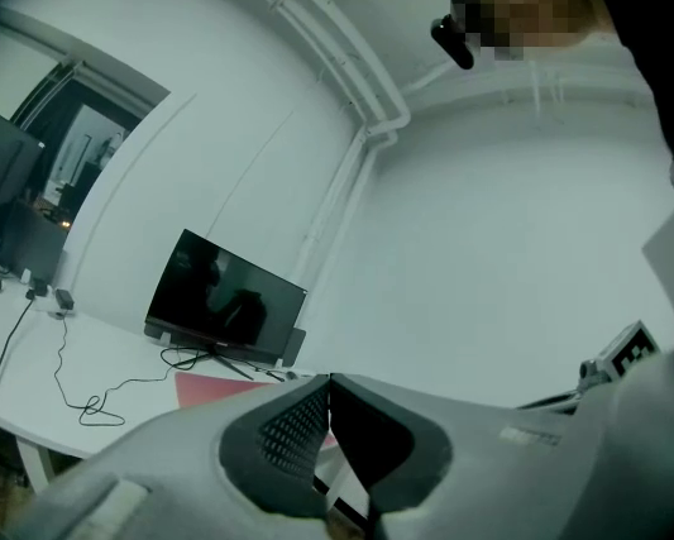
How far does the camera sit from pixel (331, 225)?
138.3 cm.
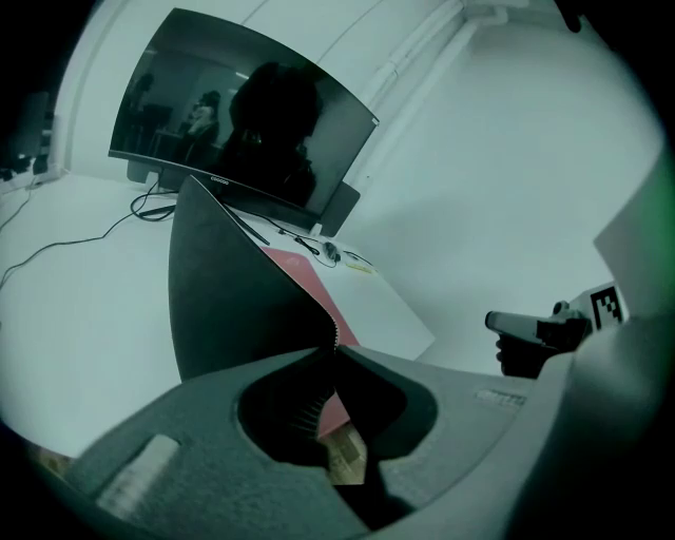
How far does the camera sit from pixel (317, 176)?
41.7 cm.
